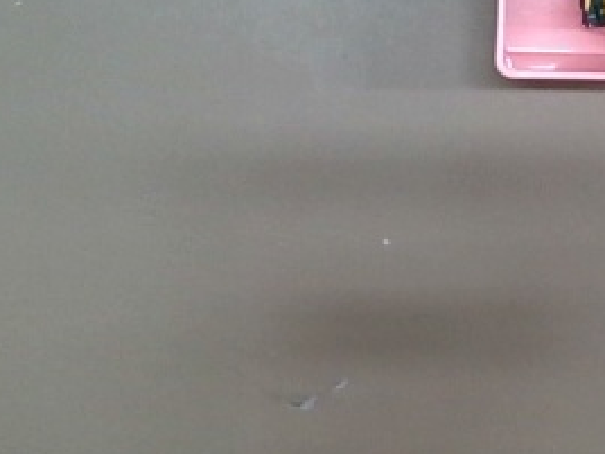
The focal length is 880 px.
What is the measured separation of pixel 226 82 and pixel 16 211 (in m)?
0.14

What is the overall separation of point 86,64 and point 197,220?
0.337ft

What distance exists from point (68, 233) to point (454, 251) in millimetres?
219

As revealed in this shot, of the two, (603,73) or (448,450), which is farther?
(448,450)

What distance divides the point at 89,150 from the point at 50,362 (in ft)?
0.42

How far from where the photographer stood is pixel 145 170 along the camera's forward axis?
0.50 metres

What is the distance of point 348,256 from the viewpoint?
49.9 cm

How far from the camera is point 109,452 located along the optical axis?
54.2 cm

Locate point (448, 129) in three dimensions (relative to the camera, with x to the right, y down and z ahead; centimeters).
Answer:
(8.1, -5.4, 47.8)

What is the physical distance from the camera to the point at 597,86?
0.47 meters

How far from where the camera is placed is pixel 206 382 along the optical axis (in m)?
0.53

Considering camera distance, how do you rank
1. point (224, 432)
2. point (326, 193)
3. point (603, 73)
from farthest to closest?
point (224, 432), point (326, 193), point (603, 73)

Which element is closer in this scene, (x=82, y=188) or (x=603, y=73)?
(x=603, y=73)

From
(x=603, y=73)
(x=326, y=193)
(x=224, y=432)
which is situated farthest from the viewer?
(x=224, y=432)

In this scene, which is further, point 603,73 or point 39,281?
point 39,281

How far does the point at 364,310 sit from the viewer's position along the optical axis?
0.51 meters

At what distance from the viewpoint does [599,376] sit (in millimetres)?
499

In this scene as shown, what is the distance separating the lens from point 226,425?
530 millimetres

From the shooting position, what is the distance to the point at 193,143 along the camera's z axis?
19.48 inches

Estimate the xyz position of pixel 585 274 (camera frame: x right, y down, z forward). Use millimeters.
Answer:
(163, 27, 487)

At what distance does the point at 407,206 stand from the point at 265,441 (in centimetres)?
16.7

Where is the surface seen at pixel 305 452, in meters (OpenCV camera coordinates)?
(0.003, 0.136, 0.529)

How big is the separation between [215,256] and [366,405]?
125 mm
